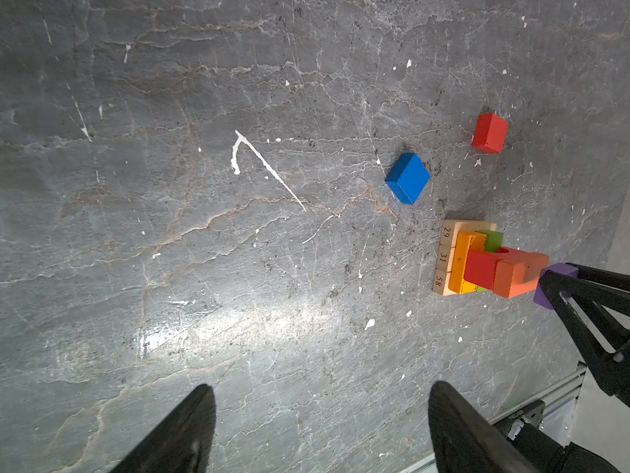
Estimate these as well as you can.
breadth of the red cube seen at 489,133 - 1.3in.
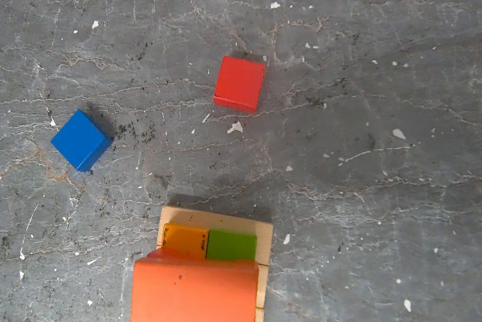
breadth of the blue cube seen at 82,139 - 1.3in.
